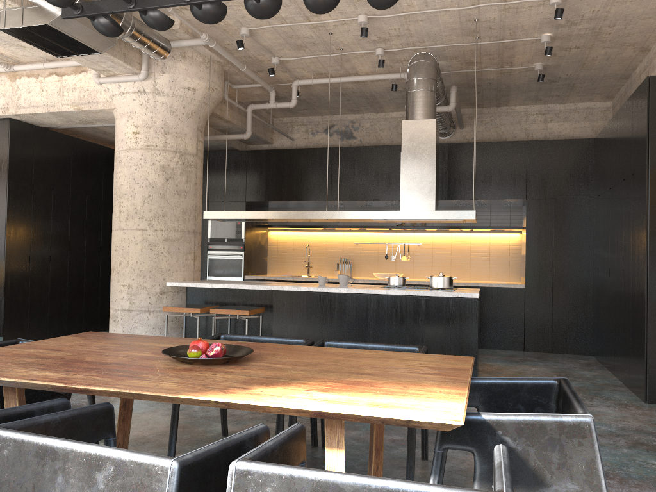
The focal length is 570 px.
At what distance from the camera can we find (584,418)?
196cm

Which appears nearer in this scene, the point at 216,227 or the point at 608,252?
the point at 608,252

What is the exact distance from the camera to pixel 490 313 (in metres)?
8.23

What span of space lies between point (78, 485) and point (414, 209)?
16.3ft

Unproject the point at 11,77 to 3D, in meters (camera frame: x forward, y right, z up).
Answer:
(7.28, -4.05, 2.16)

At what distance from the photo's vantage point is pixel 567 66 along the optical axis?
7.29m

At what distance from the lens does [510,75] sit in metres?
7.68

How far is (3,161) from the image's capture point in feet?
24.4

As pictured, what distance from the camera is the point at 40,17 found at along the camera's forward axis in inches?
176

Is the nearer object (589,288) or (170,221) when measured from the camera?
(170,221)

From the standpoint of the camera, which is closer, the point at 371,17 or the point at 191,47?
the point at 371,17

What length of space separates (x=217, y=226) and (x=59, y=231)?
2.38 metres

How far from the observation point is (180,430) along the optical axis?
4.10m

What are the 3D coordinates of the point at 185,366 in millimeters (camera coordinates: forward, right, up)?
(2587, -649, -547)

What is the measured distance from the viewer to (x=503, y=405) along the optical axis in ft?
8.72

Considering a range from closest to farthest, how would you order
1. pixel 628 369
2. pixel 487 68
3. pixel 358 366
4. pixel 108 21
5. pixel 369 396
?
pixel 369 396, pixel 358 366, pixel 108 21, pixel 628 369, pixel 487 68

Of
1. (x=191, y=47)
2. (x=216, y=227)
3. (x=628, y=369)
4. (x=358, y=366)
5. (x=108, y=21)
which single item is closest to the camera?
(x=358, y=366)

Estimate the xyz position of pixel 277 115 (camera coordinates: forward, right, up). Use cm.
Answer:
(1015, -91, 233)

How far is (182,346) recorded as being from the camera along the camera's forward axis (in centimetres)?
288

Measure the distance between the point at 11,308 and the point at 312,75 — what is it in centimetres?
509

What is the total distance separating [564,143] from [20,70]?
287 inches

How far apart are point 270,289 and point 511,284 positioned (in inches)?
150

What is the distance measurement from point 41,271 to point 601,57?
26.0 feet
